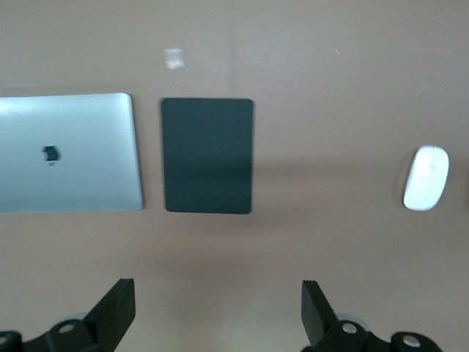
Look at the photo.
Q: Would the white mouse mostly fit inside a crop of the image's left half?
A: no
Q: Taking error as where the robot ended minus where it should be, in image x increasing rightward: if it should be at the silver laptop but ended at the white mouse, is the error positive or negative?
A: positive
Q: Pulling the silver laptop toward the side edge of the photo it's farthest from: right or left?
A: right
